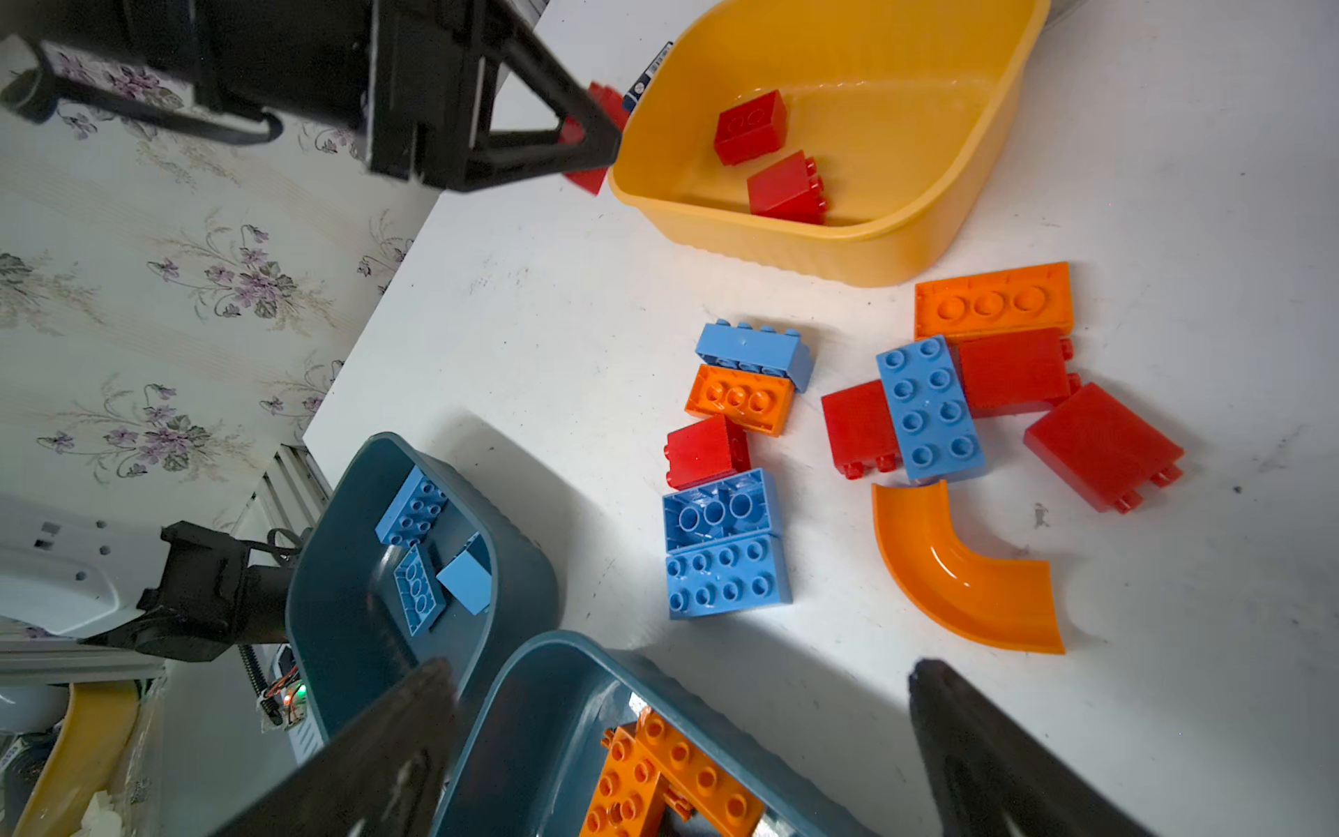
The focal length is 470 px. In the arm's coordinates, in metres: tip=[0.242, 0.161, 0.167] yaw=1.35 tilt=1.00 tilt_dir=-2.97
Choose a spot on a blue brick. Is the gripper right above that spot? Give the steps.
Blue brick: at (927, 405)
Where the gripper would land: (847, 658)
Offset right in the image ≈ 0.056 m
Offset up in the image ≈ 0.101 m
Image right, in the arm's axes = (cos(yaw), sin(yaw)) = (cos(1.35), sin(1.35)) = (0.219, 0.976)
Image up, in the arm's axes = (-sin(yaw), cos(yaw)) = (-0.976, 0.219)
Move = offset right * image right + offset up * image up = 0.056 * (0.219, 0.976) + 0.101 * (-0.976, 0.219) = (-0.086, 0.077) m
Target = tip + move = (0.242, 0.161) + (-0.086, 0.077) = (0.156, 0.238) m
Distance to move = sqrt((-0.086)^2 + 0.077^2) = 0.115 m
Lined up (within 0.02 m)? 0.115 >= 0.02, so no
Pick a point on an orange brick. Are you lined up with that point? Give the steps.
Orange brick: at (1011, 300)
Where the gripper would land: (847, 658)
Offset right in the image ≈ 0.101 m
Offset up in the image ≈ 0.145 m
Image right, in the arm's axes = (cos(yaw), sin(yaw)) = (cos(1.35), sin(1.35)) = (0.219, 0.976)
Image up, in the arm's axes = (-sin(yaw), cos(yaw)) = (-0.976, 0.219)
Move = offset right * image right + offset up * image up = 0.101 * (0.219, 0.976) + 0.145 * (-0.976, 0.219) = (-0.119, 0.130) m
Target = tip + move = (0.242, 0.161) + (-0.119, 0.130) = (0.123, 0.291) m
Distance to move = sqrt((-0.119)^2 + 0.130^2) = 0.176 m
Lined up (within 0.02 m)? 0.176 >= 0.02, so no
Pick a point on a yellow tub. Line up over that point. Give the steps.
Yellow tub: at (895, 77)
Where the gripper would land: (847, 658)
Offset right in the image ≈ 0.082 m
Offset up in the image ≈ 0.321 m
Image right, in the arm's axes = (cos(yaw), sin(yaw)) = (cos(1.35), sin(1.35)) = (0.219, 0.976)
Image up, in the arm's axes = (-sin(yaw), cos(yaw)) = (-0.976, 0.219)
Move = offset right * image right + offset up * image up = 0.082 * (0.219, 0.976) + 0.321 * (-0.976, 0.219) = (-0.295, 0.150) m
Target = tip + move = (0.242, 0.161) + (-0.295, 0.150) = (-0.053, 0.311) m
Distance to move = sqrt((-0.295)^2 + 0.150^2) = 0.331 m
Already lined up (within 0.02 m)? 0.331 >= 0.02, so no
